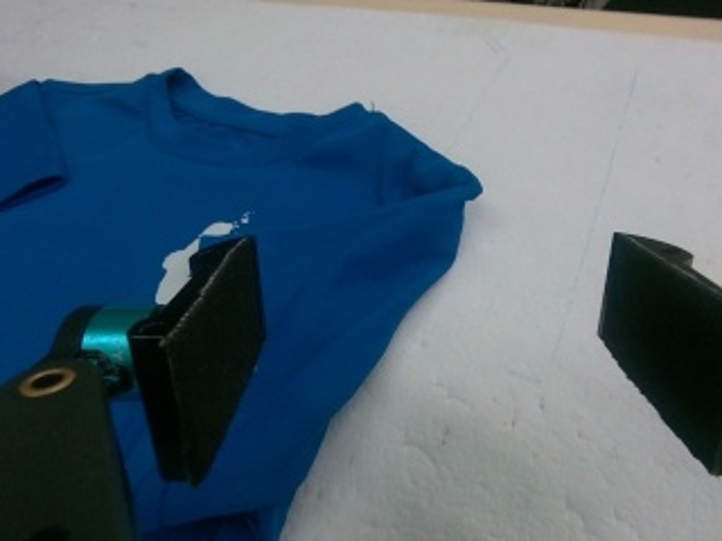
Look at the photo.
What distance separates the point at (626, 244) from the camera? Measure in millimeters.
91 mm.
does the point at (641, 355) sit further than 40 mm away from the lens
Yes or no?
Yes.
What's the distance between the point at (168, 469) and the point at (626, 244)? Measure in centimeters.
8.8 cm.
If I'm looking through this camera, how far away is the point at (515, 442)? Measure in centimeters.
13.8 cm.
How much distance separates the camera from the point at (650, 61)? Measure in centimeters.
26.6 cm.
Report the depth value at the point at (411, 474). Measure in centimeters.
13.7 cm.
